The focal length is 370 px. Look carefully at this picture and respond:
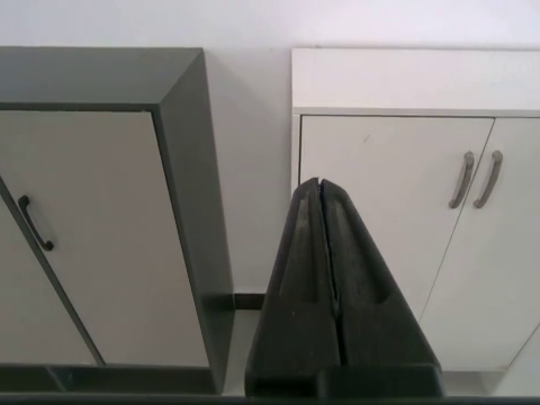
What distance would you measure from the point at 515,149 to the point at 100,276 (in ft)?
2.201

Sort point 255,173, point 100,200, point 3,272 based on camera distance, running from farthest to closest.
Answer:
1. point 255,173
2. point 3,272
3. point 100,200

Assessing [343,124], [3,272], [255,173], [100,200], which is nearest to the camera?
[343,124]

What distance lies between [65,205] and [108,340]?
364 millimetres

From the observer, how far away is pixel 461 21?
2.078 feet

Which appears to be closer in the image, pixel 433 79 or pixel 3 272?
pixel 433 79

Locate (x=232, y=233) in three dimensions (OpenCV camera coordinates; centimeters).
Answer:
(-9.3, 7.7, 94.6)

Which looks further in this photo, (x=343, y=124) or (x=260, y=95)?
(x=260, y=95)

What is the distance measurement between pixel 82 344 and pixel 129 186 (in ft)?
1.547

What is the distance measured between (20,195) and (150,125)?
0.245 meters

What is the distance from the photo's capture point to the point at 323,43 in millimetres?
665

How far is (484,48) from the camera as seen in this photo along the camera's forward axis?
660 mm

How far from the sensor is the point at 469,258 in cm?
59.3

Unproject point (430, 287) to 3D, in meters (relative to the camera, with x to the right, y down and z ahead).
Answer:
(0.283, 0.150, 0.646)

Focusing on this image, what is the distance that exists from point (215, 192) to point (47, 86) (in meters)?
0.368

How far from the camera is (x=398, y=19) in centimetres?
63.6

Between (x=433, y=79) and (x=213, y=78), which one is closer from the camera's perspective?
(x=433, y=79)

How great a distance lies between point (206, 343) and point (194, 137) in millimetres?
434

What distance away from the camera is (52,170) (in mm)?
530

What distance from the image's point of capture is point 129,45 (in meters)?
0.684

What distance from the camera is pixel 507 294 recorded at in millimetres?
641

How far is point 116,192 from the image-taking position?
0.545m

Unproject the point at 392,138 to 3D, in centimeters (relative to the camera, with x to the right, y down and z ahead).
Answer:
(15.4, -8.0, 46.7)
